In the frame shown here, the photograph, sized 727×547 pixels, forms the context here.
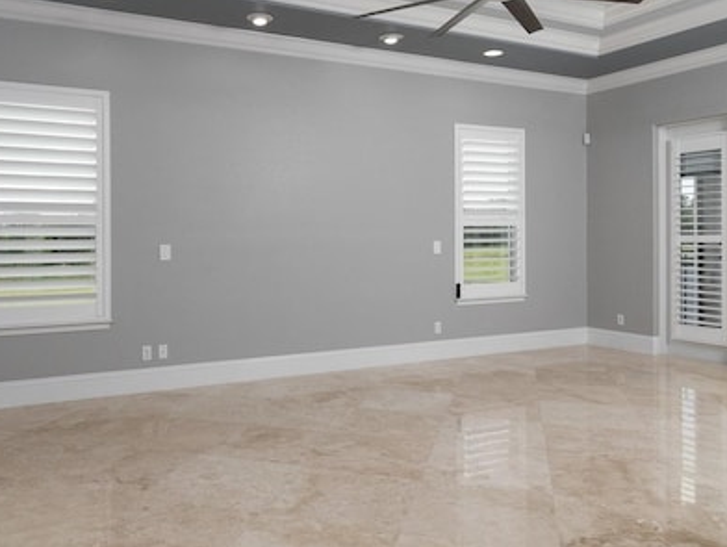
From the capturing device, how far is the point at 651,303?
6.99m

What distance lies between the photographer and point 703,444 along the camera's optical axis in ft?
13.2

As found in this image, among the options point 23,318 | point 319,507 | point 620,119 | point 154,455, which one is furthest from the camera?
point 620,119

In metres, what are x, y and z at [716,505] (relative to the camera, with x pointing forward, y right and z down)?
(3.12, 1.55, 1.02)

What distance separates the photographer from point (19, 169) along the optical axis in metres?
4.46

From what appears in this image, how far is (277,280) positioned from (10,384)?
2215 mm

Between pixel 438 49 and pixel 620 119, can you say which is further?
pixel 620 119

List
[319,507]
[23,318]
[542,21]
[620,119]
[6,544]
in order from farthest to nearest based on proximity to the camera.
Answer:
[620,119]
[542,21]
[23,318]
[319,507]
[6,544]

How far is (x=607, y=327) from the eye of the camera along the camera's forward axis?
7.45 metres

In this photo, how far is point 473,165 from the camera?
6.76 metres

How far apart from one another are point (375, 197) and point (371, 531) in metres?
3.83

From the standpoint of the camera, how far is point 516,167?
705 centimetres

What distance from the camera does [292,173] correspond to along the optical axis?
5671mm

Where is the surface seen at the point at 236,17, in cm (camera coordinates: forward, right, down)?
(492, -98, -196)

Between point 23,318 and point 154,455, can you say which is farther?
point 23,318

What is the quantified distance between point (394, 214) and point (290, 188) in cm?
111

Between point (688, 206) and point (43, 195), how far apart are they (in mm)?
5873

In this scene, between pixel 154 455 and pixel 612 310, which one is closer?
pixel 154 455

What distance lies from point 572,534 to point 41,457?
2709mm

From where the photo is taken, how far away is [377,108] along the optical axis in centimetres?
613

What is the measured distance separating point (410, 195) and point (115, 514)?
4243mm

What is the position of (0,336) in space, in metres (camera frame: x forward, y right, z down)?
(4.45, -2.56, 0.45)

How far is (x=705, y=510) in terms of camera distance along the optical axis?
10.0 ft
